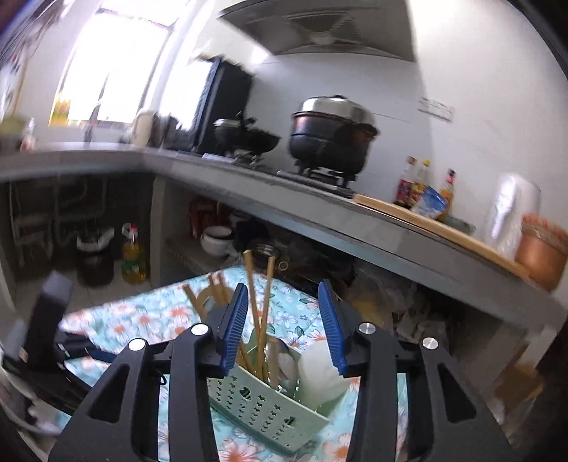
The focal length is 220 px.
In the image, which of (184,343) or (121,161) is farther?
(121,161)

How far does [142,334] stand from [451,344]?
0.893 meters

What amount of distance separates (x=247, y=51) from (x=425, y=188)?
1485mm

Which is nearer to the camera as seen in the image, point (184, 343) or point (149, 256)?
point (184, 343)

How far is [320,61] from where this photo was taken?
3.091ft

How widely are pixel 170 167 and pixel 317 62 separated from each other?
38.82 inches

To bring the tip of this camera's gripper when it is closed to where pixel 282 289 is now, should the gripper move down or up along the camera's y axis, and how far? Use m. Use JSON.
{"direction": "down", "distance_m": 0.102}

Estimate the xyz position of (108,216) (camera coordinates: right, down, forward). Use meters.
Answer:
(-1.116, -0.115, 1.082)

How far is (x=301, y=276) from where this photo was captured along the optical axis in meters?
0.742

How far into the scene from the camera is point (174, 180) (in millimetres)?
821

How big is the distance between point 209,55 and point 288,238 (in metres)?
1.211

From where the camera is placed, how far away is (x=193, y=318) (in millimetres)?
380

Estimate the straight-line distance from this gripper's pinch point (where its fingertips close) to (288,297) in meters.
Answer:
0.401

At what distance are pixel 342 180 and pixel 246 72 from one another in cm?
101.0

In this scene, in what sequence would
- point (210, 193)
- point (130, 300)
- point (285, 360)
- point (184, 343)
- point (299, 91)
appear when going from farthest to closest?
point (299, 91)
point (210, 193)
point (130, 300)
point (285, 360)
point (184, 343)

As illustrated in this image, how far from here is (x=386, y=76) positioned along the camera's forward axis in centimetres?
78.4

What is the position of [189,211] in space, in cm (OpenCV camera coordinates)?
(-47.7, -12.0, 106.5)

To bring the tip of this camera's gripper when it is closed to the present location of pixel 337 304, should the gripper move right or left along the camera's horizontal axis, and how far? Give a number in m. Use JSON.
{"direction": "right", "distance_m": 0.026}

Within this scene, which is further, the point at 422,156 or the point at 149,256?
the point at 149,256

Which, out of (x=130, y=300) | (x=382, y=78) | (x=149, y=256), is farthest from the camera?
(x=149, y=256)

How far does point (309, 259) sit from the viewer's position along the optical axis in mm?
902

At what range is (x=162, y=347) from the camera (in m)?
0.071

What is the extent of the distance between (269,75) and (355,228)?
1232mm

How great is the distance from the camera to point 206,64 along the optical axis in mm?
982

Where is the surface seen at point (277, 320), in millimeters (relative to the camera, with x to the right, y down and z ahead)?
(-8, 182, 442)

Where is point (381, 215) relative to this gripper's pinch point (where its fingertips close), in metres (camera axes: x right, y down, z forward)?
(0.199, -0.074, 0.273)

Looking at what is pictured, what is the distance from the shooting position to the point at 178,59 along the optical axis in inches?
46.14
